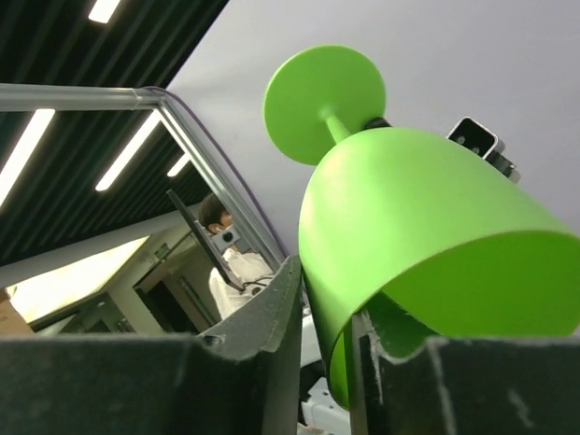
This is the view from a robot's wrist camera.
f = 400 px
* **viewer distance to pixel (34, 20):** 2.212 metres.
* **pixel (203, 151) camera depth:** 0.930 metres.
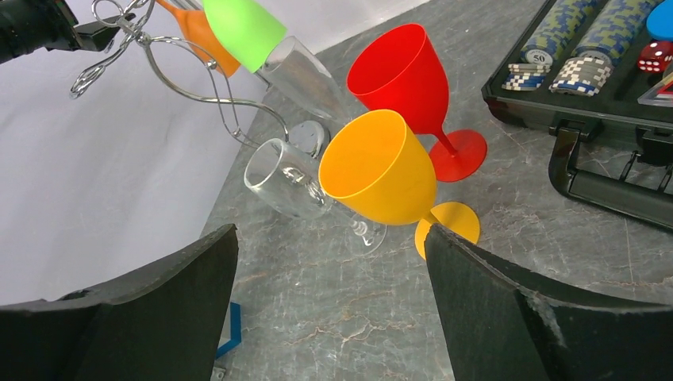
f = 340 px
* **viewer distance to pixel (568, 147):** 0.299 metres.
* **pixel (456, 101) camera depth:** 0.461 metres.
